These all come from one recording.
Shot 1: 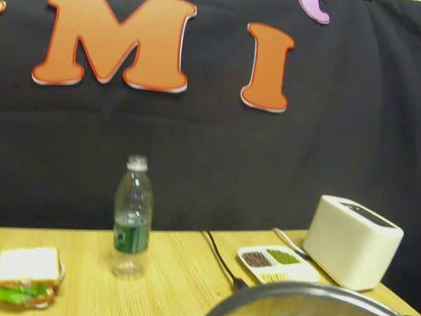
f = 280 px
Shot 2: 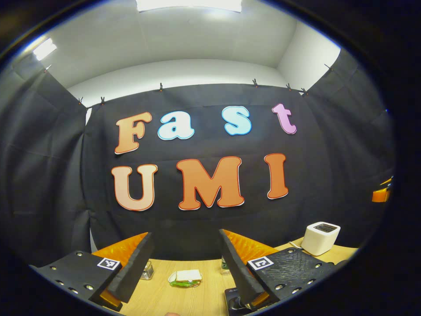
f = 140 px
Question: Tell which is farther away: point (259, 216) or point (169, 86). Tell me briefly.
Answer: Point (169, 86) lies farther out.

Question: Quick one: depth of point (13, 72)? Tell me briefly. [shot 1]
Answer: Approximately 48.3 cm.

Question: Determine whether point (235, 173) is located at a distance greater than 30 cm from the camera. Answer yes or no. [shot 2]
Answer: yes

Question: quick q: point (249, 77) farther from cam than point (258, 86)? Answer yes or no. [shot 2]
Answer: yes

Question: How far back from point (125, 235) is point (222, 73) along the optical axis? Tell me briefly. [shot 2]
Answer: By about 79.0 cm.

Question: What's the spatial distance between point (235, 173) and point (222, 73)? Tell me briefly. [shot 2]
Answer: 145.2 cm

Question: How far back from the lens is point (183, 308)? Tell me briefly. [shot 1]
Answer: About 33.4 cm from the camera.

